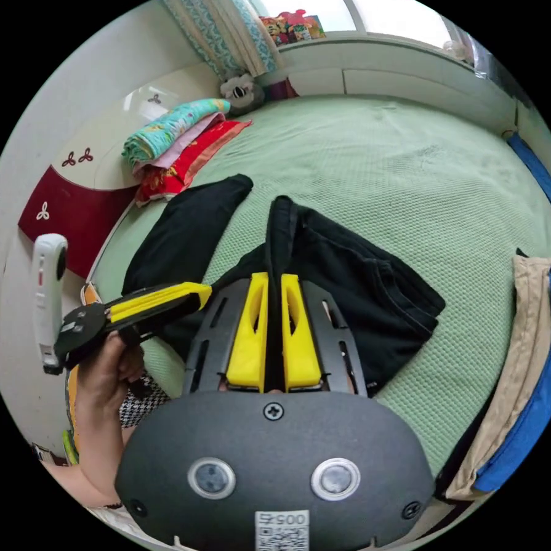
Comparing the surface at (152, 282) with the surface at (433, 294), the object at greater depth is the surface at (152, 282).
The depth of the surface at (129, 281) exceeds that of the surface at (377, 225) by 121 millimetres.
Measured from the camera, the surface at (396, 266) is 187 millimetres away.
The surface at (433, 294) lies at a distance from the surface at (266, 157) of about 513 millimetres.
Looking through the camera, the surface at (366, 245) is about 216 millimetres away.
